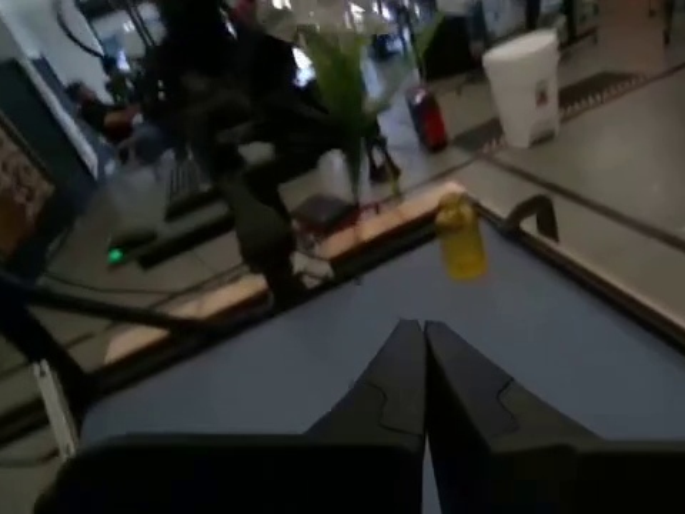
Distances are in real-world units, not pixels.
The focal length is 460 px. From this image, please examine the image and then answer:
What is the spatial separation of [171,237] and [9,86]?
15.783ft

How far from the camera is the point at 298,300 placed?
78.9 centimetres

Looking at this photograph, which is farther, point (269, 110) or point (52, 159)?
point (52, 159)

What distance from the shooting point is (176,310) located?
0.92 meters

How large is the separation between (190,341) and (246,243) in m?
0.20

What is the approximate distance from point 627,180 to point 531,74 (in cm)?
84.0

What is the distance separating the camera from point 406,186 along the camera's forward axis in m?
3.03

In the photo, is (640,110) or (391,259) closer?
(391,259)

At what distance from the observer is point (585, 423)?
43.9cm

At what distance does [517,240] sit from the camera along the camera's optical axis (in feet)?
2.35

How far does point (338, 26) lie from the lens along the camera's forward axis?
396 millimetres

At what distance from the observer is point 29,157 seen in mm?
4478

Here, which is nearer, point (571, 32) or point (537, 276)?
point (537, 276)

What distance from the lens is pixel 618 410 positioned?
17.20 inches

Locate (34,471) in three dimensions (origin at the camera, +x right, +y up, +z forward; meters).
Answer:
(-0.429, -0.302, 0.680)

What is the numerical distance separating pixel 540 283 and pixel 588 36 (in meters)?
4.77

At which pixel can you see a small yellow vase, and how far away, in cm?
(461,237), 65.8 cm

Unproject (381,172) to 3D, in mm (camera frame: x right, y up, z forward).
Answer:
(271, 571, 3125)
